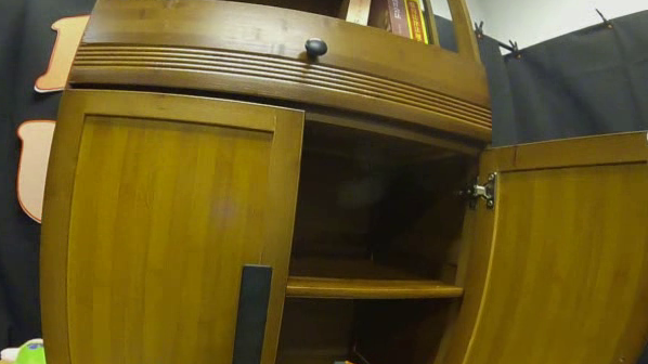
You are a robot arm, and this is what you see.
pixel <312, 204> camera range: 30 inches
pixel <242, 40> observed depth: 15 inches
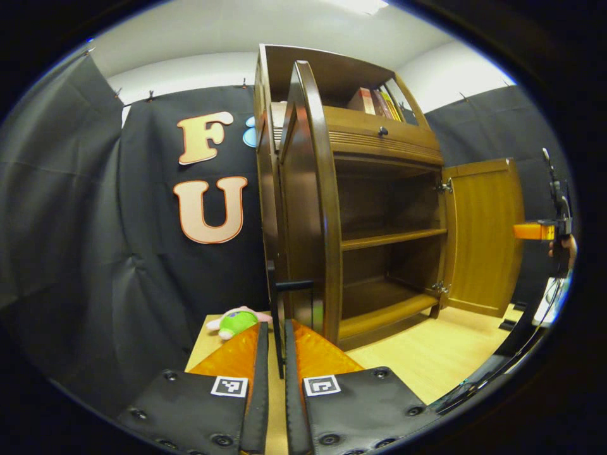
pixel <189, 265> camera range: 31 inches
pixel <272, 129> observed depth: 15 inches
